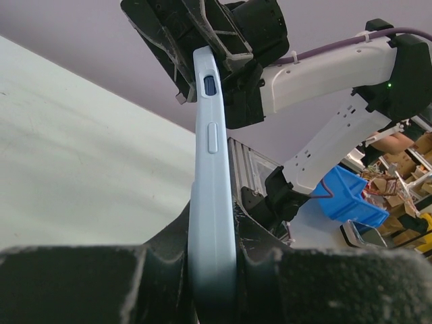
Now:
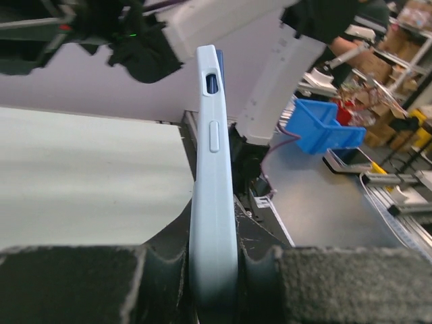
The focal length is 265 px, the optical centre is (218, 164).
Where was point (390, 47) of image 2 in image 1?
[419, 147]
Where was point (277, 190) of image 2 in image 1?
[295, 240]
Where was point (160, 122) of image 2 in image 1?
hidden
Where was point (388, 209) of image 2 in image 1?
hidden
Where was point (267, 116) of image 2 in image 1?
[320, 169]
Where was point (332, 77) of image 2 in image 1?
[363, 155]
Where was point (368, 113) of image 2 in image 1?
[382, 200]
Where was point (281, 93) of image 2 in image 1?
[341, 153]
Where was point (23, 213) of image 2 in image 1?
[75, 176]
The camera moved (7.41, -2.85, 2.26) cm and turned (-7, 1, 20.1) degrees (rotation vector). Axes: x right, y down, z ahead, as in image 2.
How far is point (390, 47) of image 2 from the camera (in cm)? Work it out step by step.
Match in image 1: (419, 147)
Lens distortion: small
Corrected for the turn = (419, 147) rotated by (7, -1, -20.1) degrees = (394, 46)
Shift in x = 394 − 390 = 4 px, too small to triangulate
Depth ≈ 381.2 cm
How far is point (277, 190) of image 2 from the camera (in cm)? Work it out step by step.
Match in image 1: (295, 240)
Lens distortion: small
Corrected for the turn = (295, 240) rotated by (7, -1, -20.1) degrees = (304, 177)
Shift in x = 304 − 277 = 27 px
Pixels from centre = 304 − 218 = 86 px
Depth = (focal length × move right − pixels from centre × move ahead) / shift = (265 × 7.41 − 86 × 2.26) / 27 = (1963.65 − 194.36) / 27 = 1769.29 / 27 = 65.5 cm
